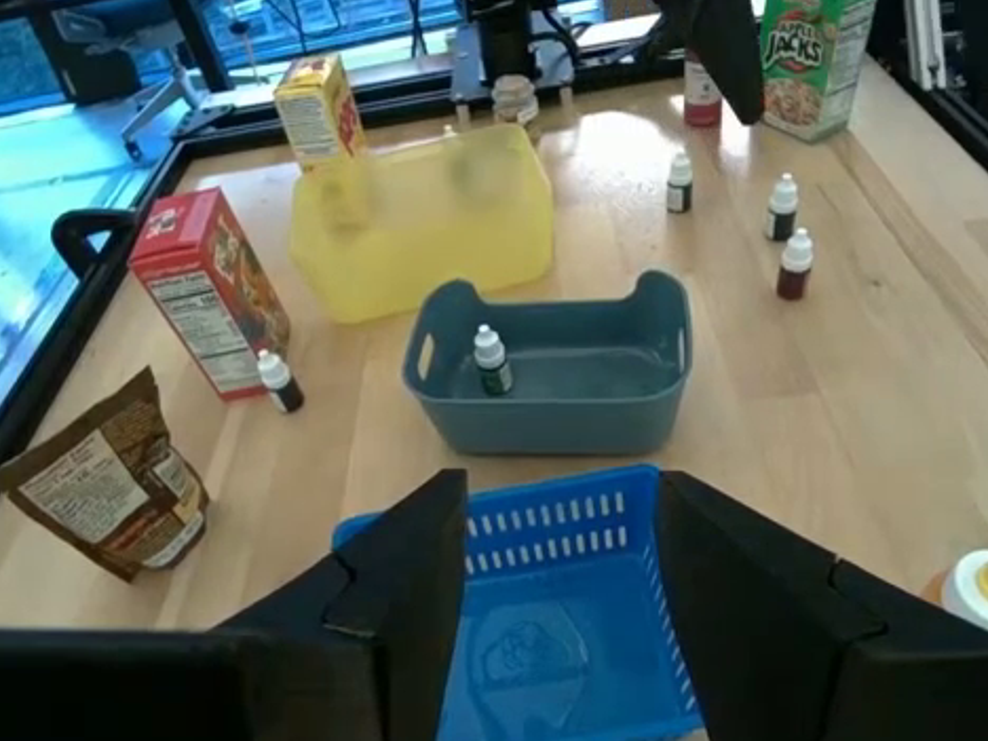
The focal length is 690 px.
Question: From the camera's view, which side of the brown packet at (102, 482) should you push, right or left, to slide it away from the small bottle at (286, 393)?
[A] right [B] left
Answer: A

Question: To slide the brown packet at (102, 482) toward the centre of the photo, which side of it should you push on, right or left?
[A] left [B] right
Answer: A

